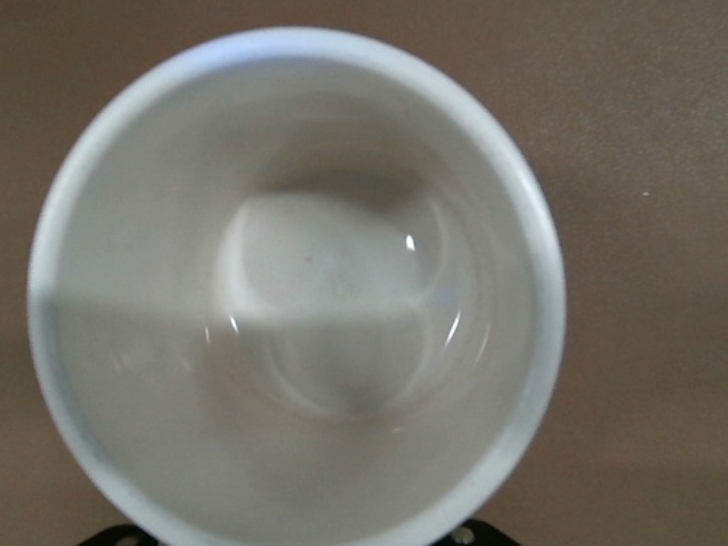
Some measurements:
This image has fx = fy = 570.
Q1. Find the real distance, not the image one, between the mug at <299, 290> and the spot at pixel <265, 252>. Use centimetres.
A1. They're about 1.6cm apart.

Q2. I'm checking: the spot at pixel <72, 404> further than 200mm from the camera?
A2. No.

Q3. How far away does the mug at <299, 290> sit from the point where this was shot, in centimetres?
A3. Roughly 17.5cm from the viewpoint.

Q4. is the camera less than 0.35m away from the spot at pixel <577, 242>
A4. Yes.

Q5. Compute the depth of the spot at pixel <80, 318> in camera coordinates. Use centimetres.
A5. 10.7cm from the camera.

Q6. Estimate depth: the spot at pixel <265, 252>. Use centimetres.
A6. Roughly 17.5cm from the viewpoint.

